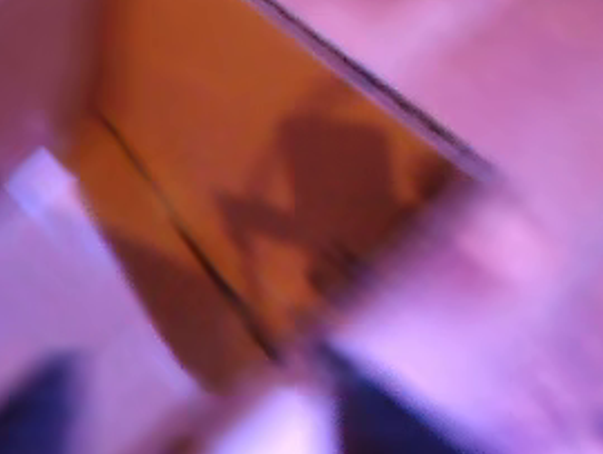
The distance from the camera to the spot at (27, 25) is 24.8 cm.
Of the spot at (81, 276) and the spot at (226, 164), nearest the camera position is the spot at (226, 164).
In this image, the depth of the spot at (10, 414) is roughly 10.7 cm.
